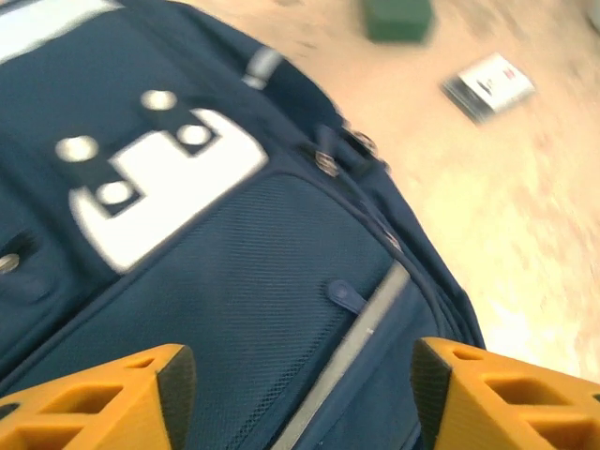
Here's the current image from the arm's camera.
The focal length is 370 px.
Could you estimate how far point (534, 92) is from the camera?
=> 0.384 m
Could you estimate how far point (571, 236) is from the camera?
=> 0.312 m
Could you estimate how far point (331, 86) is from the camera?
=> 0.357 m
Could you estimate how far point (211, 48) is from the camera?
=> 0.286 m
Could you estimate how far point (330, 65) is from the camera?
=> 0.370 m
